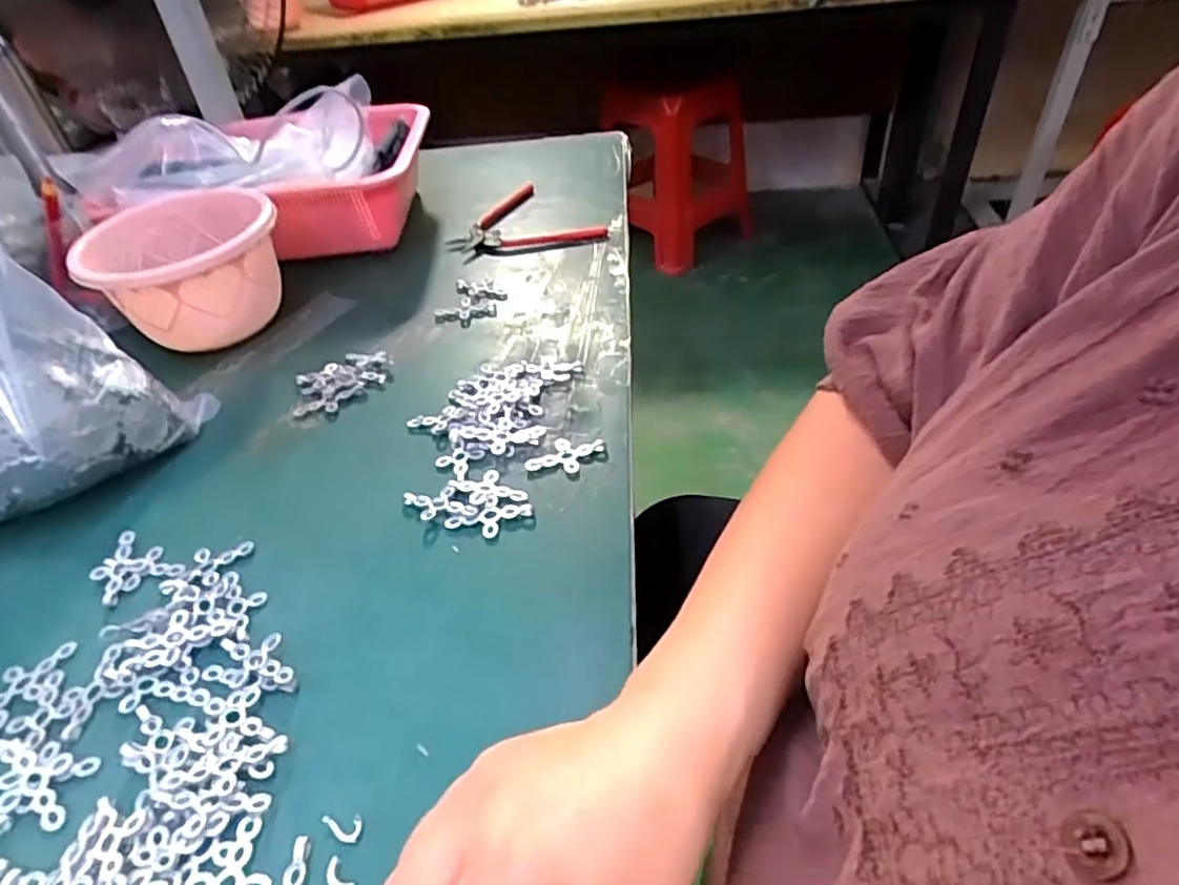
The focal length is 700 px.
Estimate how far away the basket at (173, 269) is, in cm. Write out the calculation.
Edge pixels: (66, 266), (280, 268)
Real span parallel to the image plane ≈ 17.1 cm
Span in the image = √((280 - 66)² + (268 - 266)²) = 214 px
Distance = focal length × real span / span in the image = 700 × 17.1 / 214 = 55.9 cm
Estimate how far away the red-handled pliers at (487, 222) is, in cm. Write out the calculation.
Edge pixels: (446, 243), (605, 226)
Real span parallel to the image plane ≈ 15.5 cm
Span in the image = √((605 - 446)² + (243 - 226)²) = 160 px
Distance = focal length × real span / span in the image = 700 × 15.5 / 160 = 67.8 cm
